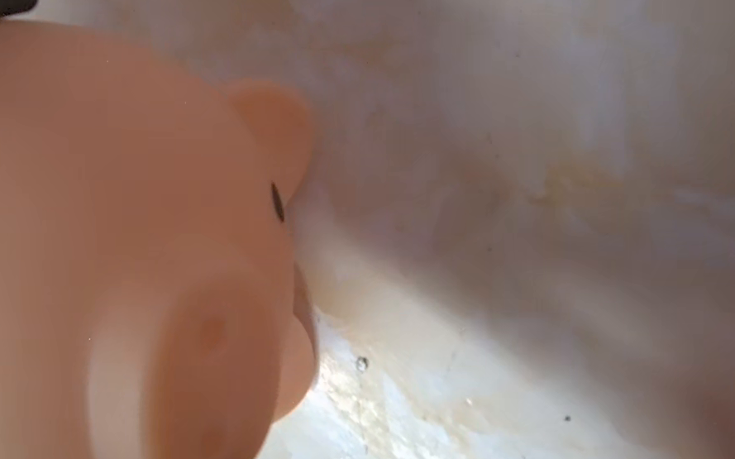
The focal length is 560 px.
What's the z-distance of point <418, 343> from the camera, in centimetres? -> Estimated at 14.6 centimetres.
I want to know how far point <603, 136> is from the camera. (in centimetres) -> About 13.0 centimetres from the camera.
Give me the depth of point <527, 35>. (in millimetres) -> 132 millimetres from the camera.
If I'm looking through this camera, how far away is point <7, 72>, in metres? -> 0.074 metres or so.
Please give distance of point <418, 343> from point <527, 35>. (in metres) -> My estimate is 0.071 metres.
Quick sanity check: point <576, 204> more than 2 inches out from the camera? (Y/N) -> Y
